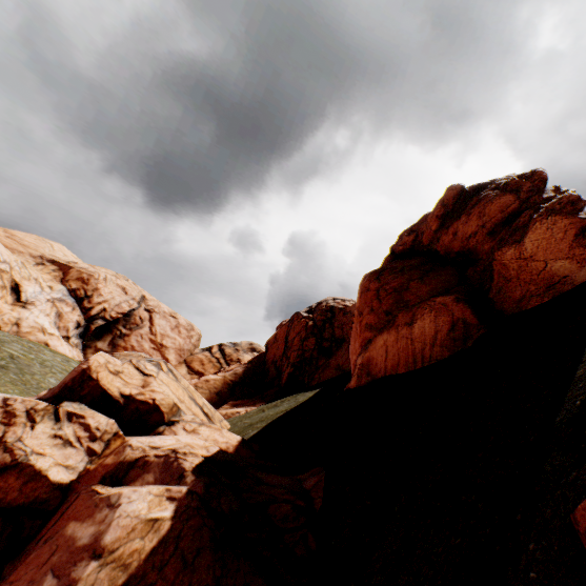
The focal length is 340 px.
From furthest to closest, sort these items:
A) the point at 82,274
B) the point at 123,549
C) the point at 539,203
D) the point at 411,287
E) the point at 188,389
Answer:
1. the point at 82,274
2. the point at 188,389
3. the point at 411,287
4. the point at 539,203
5. the point at 123,549

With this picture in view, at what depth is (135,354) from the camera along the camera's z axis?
2102 cm

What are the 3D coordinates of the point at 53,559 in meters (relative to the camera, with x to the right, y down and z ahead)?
(-5.37, 5.96, 7.31)

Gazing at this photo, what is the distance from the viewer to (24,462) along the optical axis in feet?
34.8

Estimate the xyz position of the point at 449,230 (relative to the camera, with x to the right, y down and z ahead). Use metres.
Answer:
(7.15, -2.83, 15.77)

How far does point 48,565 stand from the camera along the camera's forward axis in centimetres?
718

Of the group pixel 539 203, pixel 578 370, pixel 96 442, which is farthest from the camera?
pixel 539 203

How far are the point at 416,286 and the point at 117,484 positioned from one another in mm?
14217

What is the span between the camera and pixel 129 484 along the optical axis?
32.7 feet

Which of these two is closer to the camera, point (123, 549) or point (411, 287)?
point (123, 549)

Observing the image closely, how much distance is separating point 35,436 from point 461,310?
1659cm

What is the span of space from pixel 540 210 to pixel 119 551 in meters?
15.3

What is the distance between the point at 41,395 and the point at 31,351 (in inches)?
788

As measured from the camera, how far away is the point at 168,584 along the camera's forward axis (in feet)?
21.6

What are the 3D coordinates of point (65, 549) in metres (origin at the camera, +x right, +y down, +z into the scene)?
(-5.13, 5.79, 7.38)

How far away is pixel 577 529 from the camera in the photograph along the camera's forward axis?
12.8 ft

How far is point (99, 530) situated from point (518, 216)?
660 inches

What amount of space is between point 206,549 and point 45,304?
165 feet

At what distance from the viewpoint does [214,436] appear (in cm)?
1596

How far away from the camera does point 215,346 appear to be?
67.8 meters

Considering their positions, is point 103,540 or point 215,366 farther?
point 215,366

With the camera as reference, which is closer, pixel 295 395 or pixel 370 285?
pixel 370 285

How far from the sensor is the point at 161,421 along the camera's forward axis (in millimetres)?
15931
